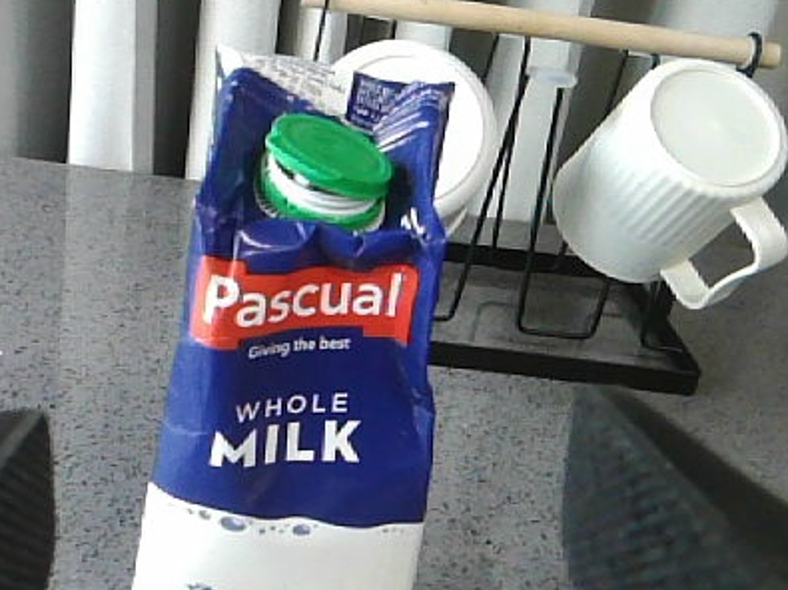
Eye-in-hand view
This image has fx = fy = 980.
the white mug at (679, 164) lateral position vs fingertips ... Right: 15.9 cm.
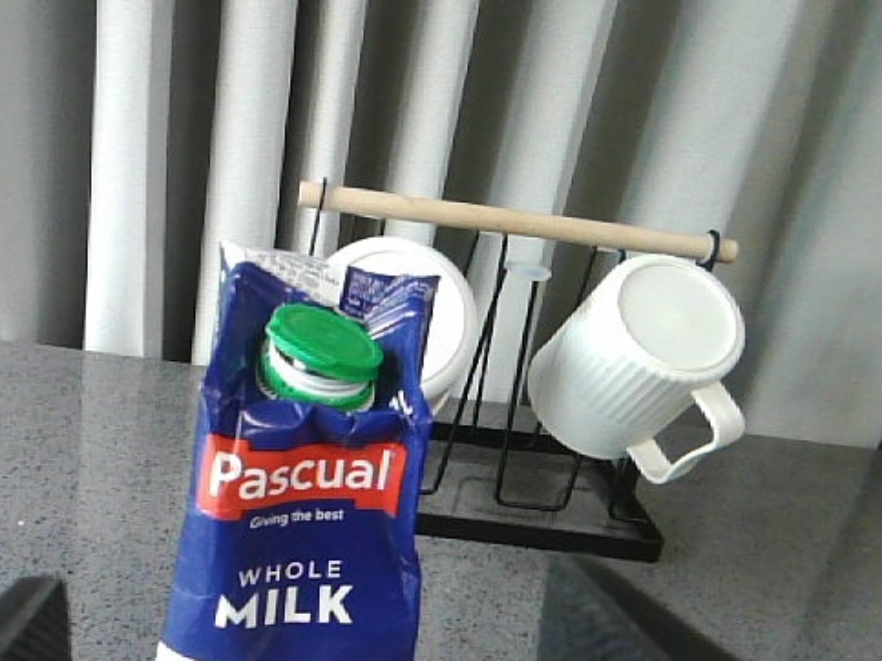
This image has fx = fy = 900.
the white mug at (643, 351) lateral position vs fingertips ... Right: 15.9 cm.
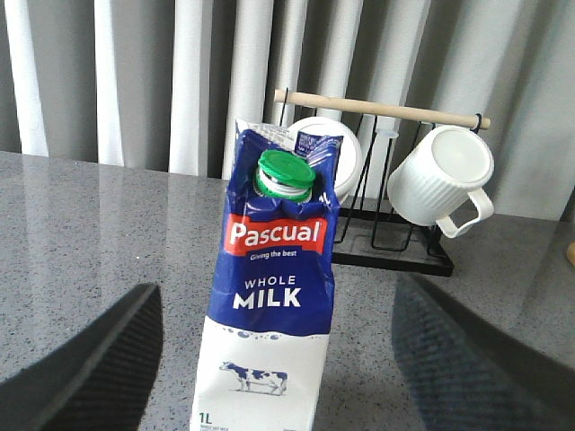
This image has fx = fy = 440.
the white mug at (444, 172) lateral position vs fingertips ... Right: 15.9 cm.
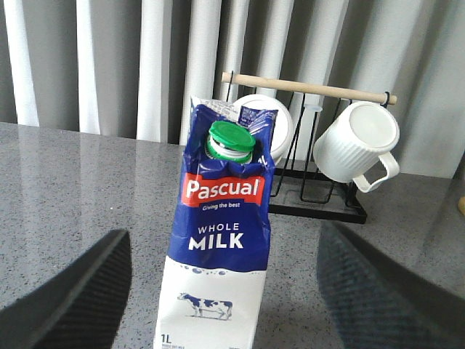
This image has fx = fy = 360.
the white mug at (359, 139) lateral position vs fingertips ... Right: 15.9 cm.
